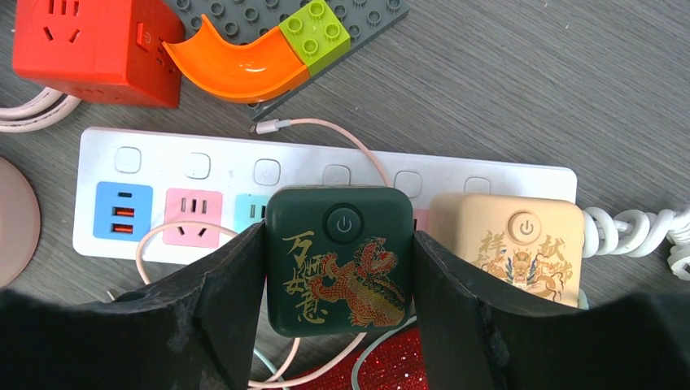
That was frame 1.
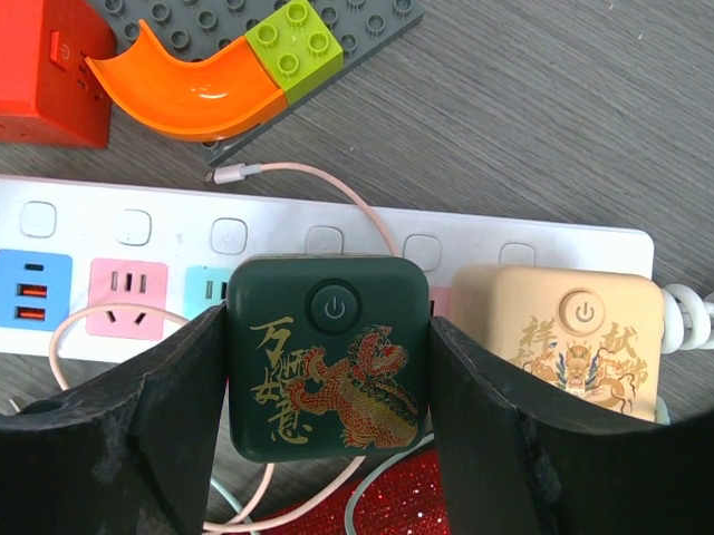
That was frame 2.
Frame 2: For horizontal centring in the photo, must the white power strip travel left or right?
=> right
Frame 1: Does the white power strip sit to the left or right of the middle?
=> left
